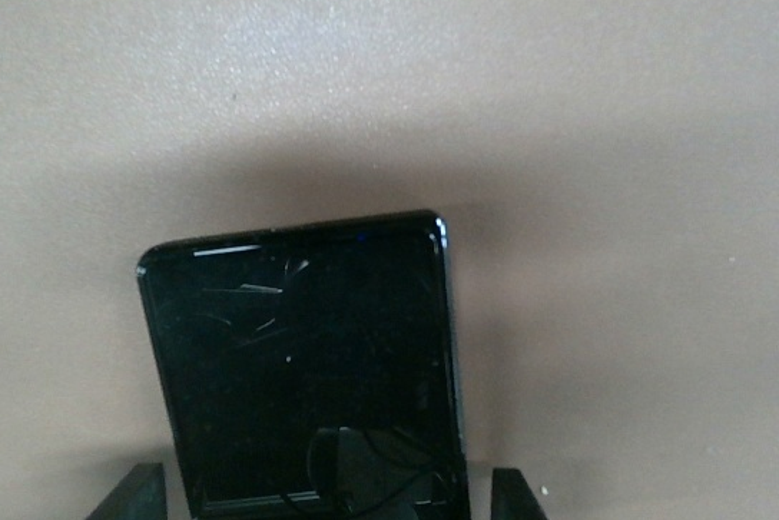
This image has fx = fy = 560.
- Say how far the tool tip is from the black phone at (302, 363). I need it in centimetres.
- I estimate 5.4 centimetres.
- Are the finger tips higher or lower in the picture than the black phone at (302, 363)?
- The finger tips are lower in the picture.
